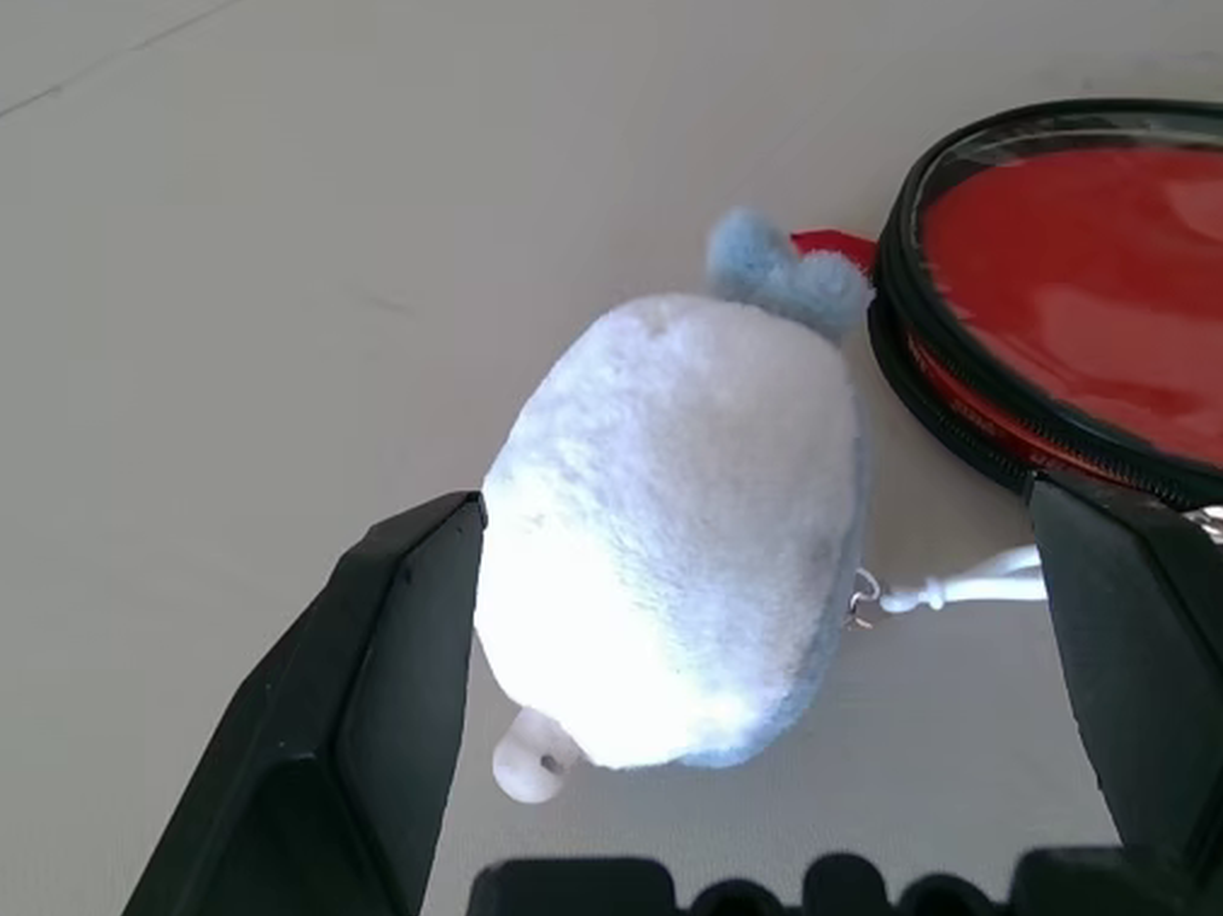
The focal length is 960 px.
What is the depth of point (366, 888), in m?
0.085
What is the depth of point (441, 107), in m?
0.362
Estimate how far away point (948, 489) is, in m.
0.242
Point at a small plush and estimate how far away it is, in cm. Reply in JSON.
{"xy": [675, 525], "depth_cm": 16.1}
